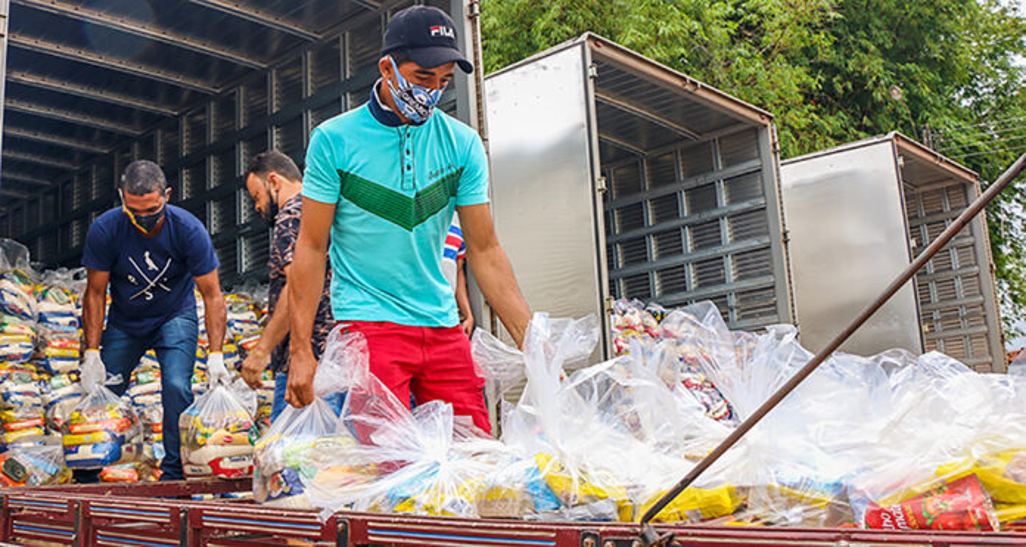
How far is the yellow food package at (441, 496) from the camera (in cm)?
180.3
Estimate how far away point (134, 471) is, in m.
4.36
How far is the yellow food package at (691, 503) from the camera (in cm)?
159.5
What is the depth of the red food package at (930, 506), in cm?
135.5
